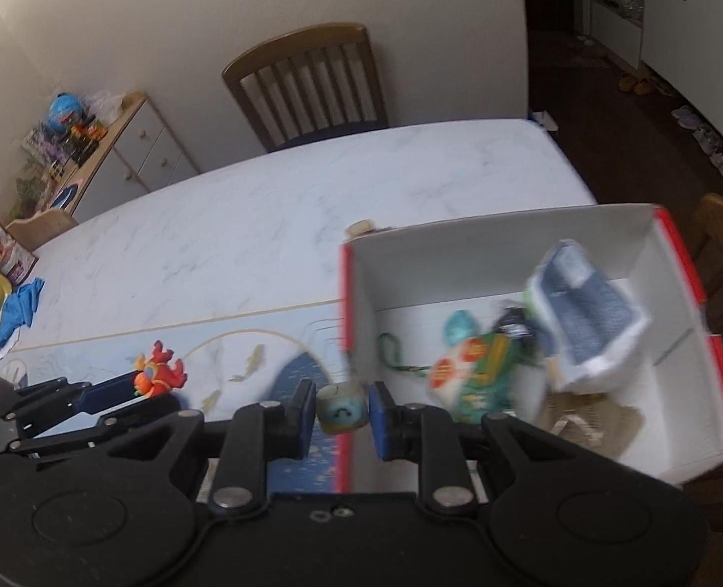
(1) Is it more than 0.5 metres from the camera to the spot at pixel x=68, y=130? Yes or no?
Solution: yes
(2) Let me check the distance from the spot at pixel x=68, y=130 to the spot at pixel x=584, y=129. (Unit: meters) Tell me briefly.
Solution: My estimate is 1.952 metres.
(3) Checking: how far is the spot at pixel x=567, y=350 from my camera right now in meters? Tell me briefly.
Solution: Roughly 0.222 metres from the viewpoint.
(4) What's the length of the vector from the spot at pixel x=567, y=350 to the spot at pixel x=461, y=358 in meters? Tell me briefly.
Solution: About 0.075 metres, straight-line.
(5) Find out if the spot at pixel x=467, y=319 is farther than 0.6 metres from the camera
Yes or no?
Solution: no
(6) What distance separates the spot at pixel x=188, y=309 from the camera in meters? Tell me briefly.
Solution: I'd say 0.427 metres.
